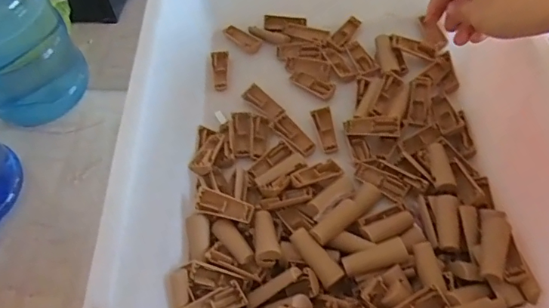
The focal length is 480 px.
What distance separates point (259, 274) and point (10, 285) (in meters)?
0.769

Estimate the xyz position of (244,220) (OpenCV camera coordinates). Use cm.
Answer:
(-2.6, 5.6, 40.4)

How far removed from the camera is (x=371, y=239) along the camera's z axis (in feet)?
1.275

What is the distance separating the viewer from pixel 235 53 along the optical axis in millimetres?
528

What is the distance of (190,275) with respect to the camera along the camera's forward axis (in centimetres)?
37.2

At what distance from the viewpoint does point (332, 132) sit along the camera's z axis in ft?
1.530

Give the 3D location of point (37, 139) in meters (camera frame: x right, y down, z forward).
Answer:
(-0.547, -0.034, 1.091)

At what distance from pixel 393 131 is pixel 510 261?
155mm

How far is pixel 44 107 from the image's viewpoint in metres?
1.112

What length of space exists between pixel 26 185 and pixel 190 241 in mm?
804

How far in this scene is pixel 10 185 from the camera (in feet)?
3.326

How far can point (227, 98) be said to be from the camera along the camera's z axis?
499 millimetres

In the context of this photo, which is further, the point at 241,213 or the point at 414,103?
the point at 414,103

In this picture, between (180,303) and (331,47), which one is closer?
(180,303)

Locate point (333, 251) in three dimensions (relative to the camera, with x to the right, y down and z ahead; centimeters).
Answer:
(4.9, 8.0, 39.4)

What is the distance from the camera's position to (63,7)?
1.208 meters

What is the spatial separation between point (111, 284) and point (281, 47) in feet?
1.078

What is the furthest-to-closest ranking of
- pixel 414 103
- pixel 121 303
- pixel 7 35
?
pixel 7 35, pixel 414 103, pixel 121 303

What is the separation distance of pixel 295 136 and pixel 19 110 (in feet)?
2.852

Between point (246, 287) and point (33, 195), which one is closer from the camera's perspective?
point (246, 287)

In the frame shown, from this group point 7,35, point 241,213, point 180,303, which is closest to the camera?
point 180,303

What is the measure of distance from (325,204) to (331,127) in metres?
0.092

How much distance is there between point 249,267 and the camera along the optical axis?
1.254 ft
